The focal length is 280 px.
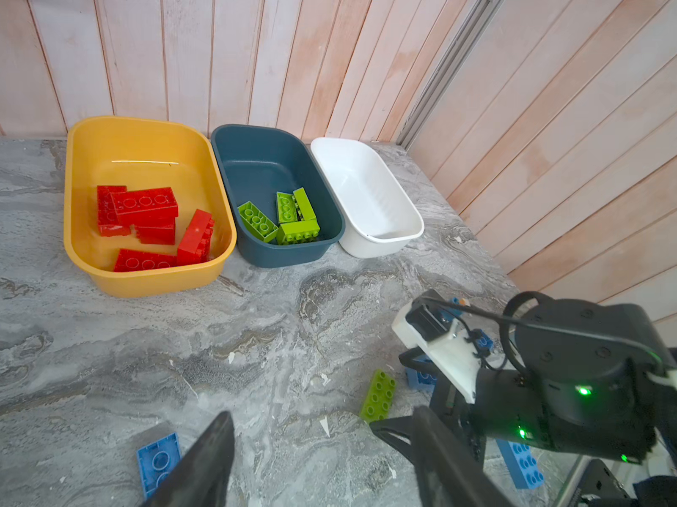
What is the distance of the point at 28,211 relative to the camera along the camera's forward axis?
32.0 centimetres

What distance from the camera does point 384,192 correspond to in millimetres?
579

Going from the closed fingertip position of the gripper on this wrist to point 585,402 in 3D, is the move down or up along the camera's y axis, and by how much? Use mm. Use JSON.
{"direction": "down", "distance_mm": 31}

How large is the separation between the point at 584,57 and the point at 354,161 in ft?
1.49

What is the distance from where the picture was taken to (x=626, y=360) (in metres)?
0.17

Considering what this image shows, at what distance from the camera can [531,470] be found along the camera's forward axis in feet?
1.25

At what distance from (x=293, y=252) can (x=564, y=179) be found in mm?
591

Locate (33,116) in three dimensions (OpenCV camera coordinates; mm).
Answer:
(-433, -183, 384)

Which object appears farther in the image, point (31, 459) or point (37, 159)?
point (37, 159)

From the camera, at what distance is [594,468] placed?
0.43m

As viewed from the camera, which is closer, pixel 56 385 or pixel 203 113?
pixel 56 385

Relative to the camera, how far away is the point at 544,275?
26.43 inches

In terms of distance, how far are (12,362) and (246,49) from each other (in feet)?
1.61

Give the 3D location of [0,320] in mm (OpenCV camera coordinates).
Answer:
(-326, 60, 255)

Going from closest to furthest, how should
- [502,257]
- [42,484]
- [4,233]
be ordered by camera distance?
[42,484]
[4,233]
[502,257]

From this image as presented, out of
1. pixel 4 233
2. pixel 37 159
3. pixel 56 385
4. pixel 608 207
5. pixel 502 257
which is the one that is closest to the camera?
pixel 56 385

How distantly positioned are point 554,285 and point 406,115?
535mm

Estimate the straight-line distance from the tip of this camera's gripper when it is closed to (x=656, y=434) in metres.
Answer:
0.19

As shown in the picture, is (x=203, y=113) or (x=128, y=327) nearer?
(x=128, y=327)

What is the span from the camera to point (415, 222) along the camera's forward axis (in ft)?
1.74

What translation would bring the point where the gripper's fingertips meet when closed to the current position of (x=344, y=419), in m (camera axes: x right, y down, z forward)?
(0.011, 0.135, 0.244)

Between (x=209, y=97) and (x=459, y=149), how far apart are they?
603 millimetres

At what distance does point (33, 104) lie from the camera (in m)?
0.38

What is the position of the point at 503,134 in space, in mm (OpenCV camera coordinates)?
(378, -255, 682)

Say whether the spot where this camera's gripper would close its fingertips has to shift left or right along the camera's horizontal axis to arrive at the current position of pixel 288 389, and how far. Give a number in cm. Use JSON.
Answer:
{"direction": "left", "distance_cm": 5.5}

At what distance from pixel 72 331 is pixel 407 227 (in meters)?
0.50

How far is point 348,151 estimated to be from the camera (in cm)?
59.7
